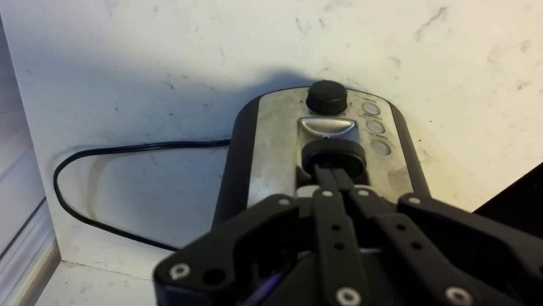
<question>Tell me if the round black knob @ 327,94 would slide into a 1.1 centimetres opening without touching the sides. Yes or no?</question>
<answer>No</answer>
